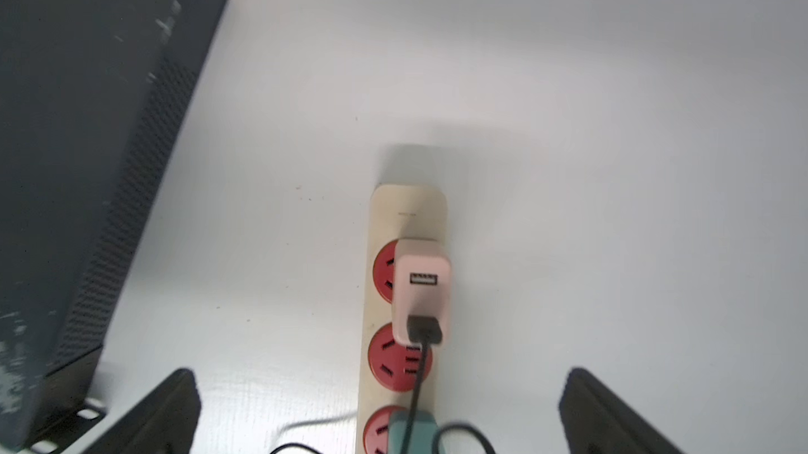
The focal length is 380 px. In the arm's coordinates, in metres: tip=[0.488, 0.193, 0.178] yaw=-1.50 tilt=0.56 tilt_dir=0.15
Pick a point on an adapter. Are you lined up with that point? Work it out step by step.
Adapter: pixel (423, 265)
Going straight down, the gripper lands at: (388, 307)
Offset right in the image ≈ 0.015 m
Offset up in the image ≈ 0.018 m
Image right, in the arm's axes = (cos(yaw), sin(yaw)) = (cos(-1.50), sin(-1.50)) = (0.071, -0.997)
Image up, in the arm's axes = (-sin(yaw), cos(yaw)) = (0.997, 0.071)
Move = offset right × image right + offset up × image up = 0.015 × (0.071, -0.997) + 0.018 × (0.997, 0.071) = (0.019, -0.014) m
New position = tip + move = (0.488, 0.193) + (0.019, -0.014) = (0.507, 0.179) m
Distance to move = √(0.019² + (-0.014)²) = 0.024 m
Lined up (within 0.02 m)? 0.024 ≥ 0.02, so no
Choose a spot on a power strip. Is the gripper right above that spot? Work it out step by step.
Power strip: pixel (407, 209)
Going straight down, the gripper lands at: (388, 307)
Offset right in the image ≈ 0.010 m
Offset up in the image ≈ 0.042 m
Image right, in the arm's axes = (cos(yaw), sin(yaw)) = (cos(-1.50), sin(-1.50)) = (0.071, -0.997)
Image up, in the arm's axes = (-sin(yaw), cos(yaw)) = (0.997, 0.071)
Move = offset right × image right + offset up × image up = 0.010 × (0.071, -0.997) + 0.042 × (0.997, 0.071) = (0.043, -0.007) m
New position = tip + move = (0.488, 0.193) + (0.043, -0.007) = (0.531, 0.186) m
Distance to move = √(0.043² + (-0.007)²) = 0.044 m
Lined up (within 0.02 m)? 0.044 ≥ 0.02, so no
